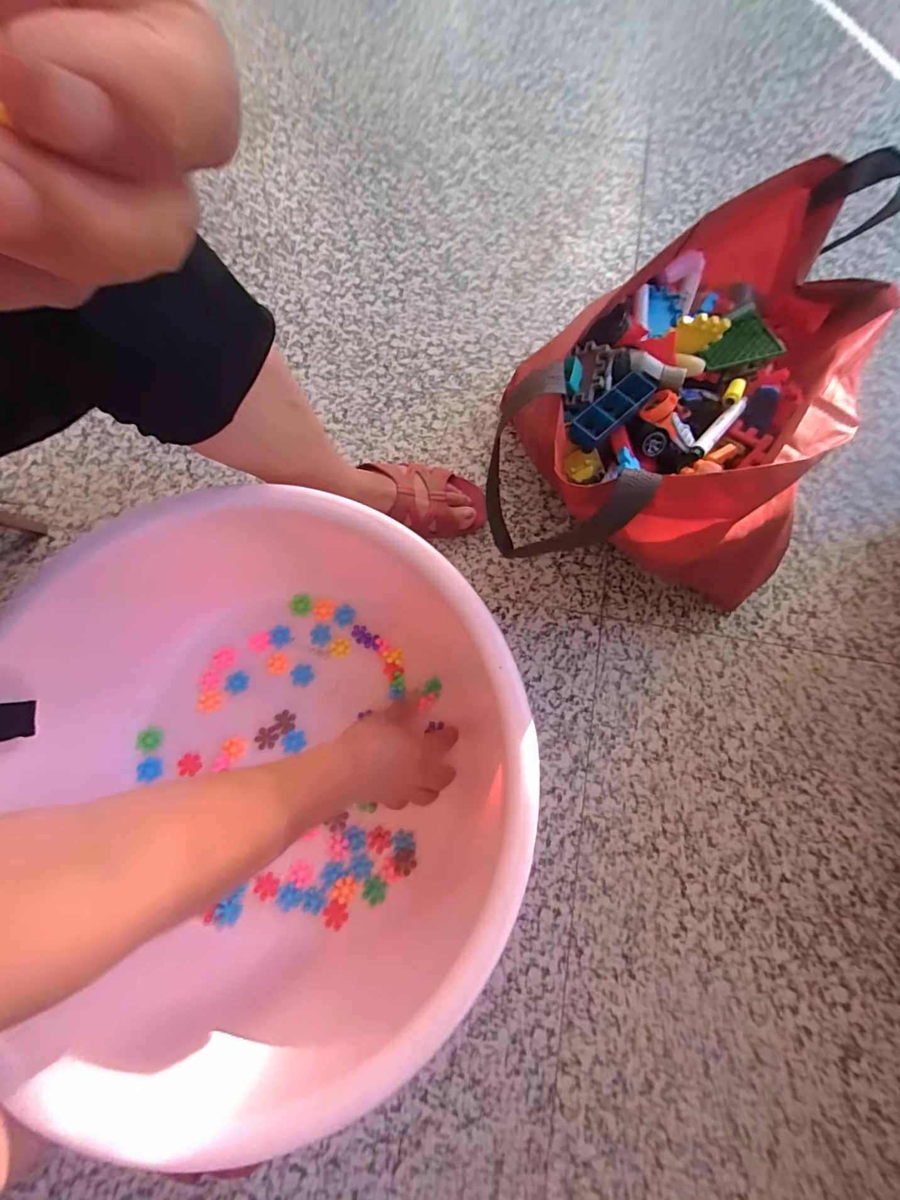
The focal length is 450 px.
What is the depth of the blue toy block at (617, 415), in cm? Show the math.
Opposite edges: (574, 444), (649, 375)
Physical span ≈ 8.0 cm
Apparent span = √((649 − 574)² + (444 − 375)²) = 102 px
Depth = focal length × physical span / apparent span = 450 × 8.0 / 102 = 35.3 cm
